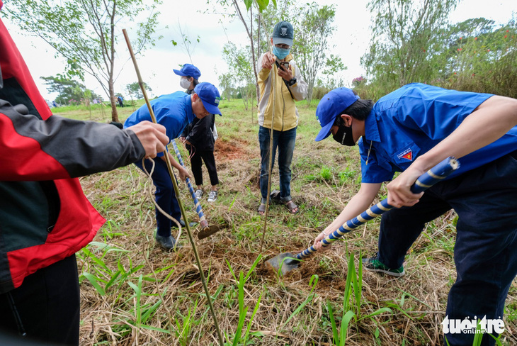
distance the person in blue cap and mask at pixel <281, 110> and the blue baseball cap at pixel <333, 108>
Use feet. 2.7
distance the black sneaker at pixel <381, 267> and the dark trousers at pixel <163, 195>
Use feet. 4.6
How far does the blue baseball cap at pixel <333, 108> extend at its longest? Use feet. 1.0
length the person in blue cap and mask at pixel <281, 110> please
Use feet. 5.0
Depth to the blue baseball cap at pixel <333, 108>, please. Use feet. 4.2
